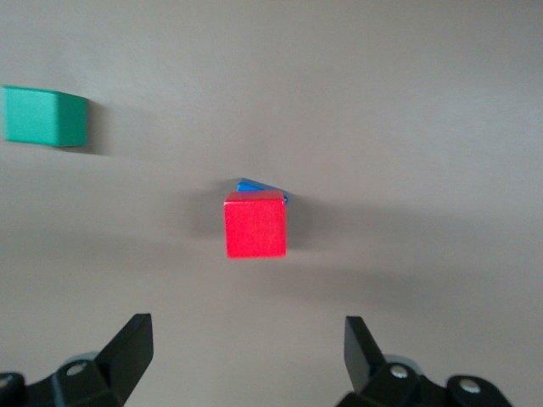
the red block vert. offset from the gripper's centerline, wrist cam: 3.9 cm up
the red block along-axis offset from the fingertips: 10.6 cm
